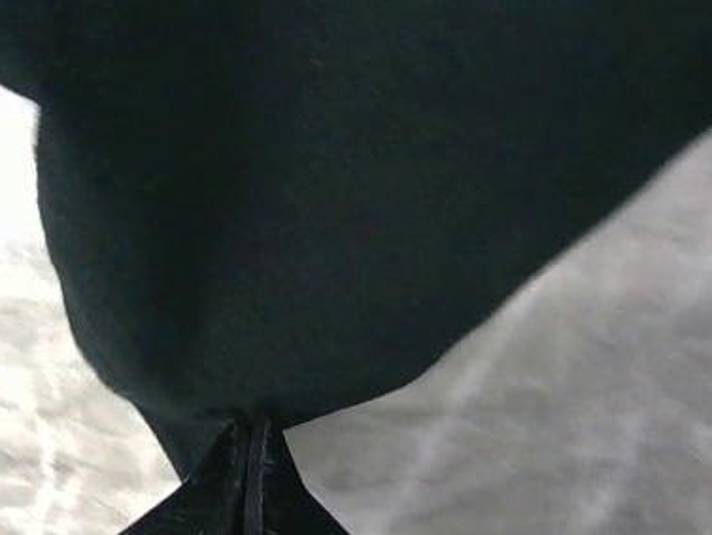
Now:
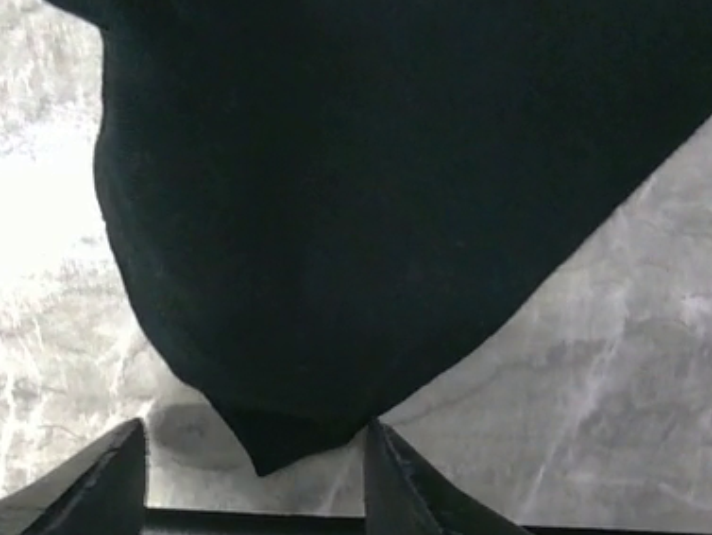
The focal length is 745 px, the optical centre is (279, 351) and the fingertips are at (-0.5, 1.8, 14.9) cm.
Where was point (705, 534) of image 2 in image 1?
out of view
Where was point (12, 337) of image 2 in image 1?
[52, 416]
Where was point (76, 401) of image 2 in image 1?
[109, 477]
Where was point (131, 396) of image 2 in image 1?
[160, 475]
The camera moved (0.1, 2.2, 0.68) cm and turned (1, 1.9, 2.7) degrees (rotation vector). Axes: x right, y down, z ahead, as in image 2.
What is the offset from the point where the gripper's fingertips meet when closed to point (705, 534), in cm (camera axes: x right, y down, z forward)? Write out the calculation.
Match in image 1: out of view, so can't triangulate
Estimated depth ≈ 14.8 cm
Right of the camera ≈ 8.6 cm
Down from the camera ≈ 3.7 cm
From the fingertips = (right, down, depth) - fingertips = (8.6, 3.7, 14.8) - (-0.5, 1.8, 14.9) = (9.1, 1.9, -0.1) cm
Between the fingers? no
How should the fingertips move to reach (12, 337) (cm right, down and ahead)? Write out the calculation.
Match in image 1: (52, 416)
Lens distortion: small
With the camera's turn undone = (52, 416) rotated by (-1, -1.9, -2.7) degrees = (28, 441)
Parallax in y = 441 - 337 = 104 px
Pixels from centre = 441 - 351 = 90 px
Depth = (focal length * move down - pixels from centre * move ahead) / parallax = (745 * 2.2 - 90 * 0.68) / 104 = (1639 - 61.2) / 104 = 1577.8 / 104 = 15.2 cm
Right of the camera = (x - centre x) * depth / focal length = (12 - 279) * 15.2 / 745 = -5.4 cm
Down from the camera = (y - centre y) * depth / focal length = (337 - 351) * 15.2 / 745 = -0.3 cm
From the fingertips = (right, down, depth) - fingertips = (-5.4, -0.3, 15.2) - (-0.5, 1.8, 14.9) = (-4.9, -2.1, 0.3) cm
Between the fingers? no
